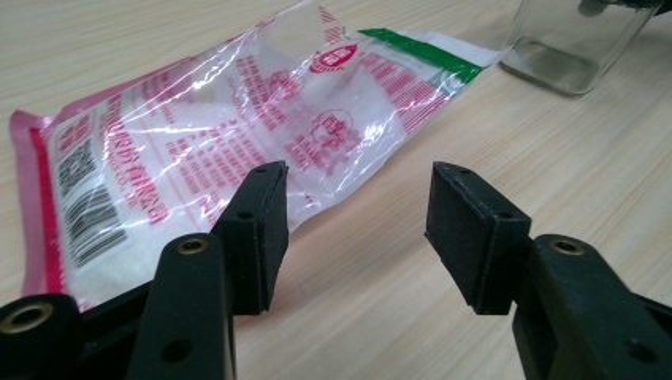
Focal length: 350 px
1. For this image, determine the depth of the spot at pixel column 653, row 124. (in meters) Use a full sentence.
Measured from the camera, the spot at pixel column 653, row 124 is 0.239 m away.
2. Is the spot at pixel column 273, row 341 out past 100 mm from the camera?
yes
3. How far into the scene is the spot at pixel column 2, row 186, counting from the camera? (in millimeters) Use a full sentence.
Along the camera's viewing axis, the spot at pixel column 2, row 186 is 181 mm out.
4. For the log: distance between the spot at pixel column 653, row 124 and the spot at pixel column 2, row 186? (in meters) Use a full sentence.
A straight line from the spot at pixel column 653, row 124 to the spot at pixel column 2, row 186 would be 0.406 m long.
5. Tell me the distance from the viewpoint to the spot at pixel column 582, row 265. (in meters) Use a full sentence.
The range from the camera to the spot at pixel column 582, row 265 is 0.067 m.
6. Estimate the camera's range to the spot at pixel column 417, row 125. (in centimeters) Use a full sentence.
Measured from the camera, the spot at pixel column 417, row 125 is 14.9 cm away.
